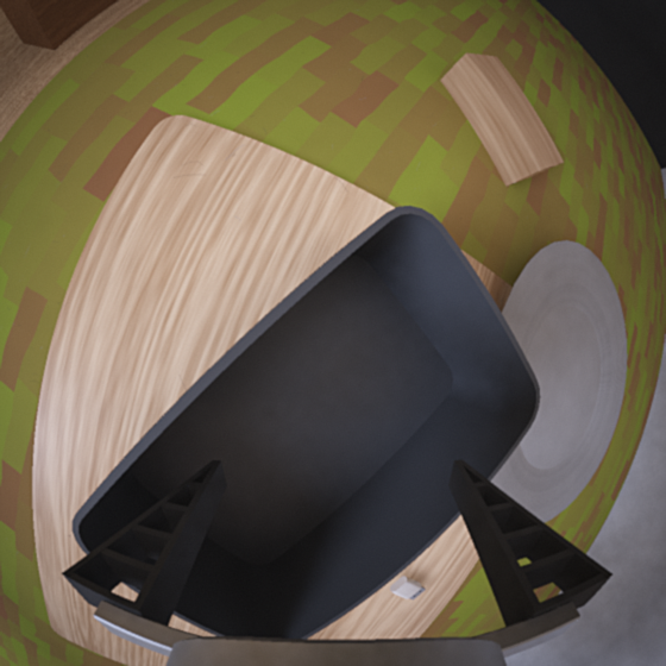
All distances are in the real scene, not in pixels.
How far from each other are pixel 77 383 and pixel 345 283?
154mm

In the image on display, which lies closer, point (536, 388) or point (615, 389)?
point (536, 388)

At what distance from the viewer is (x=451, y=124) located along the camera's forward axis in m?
0.178

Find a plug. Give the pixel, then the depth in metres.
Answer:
(407,588), 0.168 metres

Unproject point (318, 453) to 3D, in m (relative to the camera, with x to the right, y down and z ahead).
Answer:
(-0.008, 0.064, 0.153)

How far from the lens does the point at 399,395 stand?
0.164 m

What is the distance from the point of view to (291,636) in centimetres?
8.9

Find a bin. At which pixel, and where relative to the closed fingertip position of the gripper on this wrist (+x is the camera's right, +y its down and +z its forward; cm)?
(333,434), offset (-0.1, 0.1, 5.4)

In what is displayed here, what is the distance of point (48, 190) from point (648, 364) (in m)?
0.700

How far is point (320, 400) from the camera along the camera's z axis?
0.499ft

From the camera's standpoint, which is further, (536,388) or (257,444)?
(257,444)

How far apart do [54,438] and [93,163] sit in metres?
0.159

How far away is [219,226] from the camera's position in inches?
5.49

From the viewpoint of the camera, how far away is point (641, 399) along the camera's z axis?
0.947ft

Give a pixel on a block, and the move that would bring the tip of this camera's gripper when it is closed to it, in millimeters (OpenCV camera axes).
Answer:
[501,117], offset (118, -206, 56)

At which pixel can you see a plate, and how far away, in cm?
(570, 374), 20.9 cm

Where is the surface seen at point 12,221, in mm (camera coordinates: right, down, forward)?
(-196, -68, 103)

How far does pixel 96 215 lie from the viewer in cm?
12.2

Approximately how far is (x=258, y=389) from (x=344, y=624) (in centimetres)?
21.1

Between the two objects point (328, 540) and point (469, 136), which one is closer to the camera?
point (328, 540)

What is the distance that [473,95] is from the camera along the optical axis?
163 millimetres
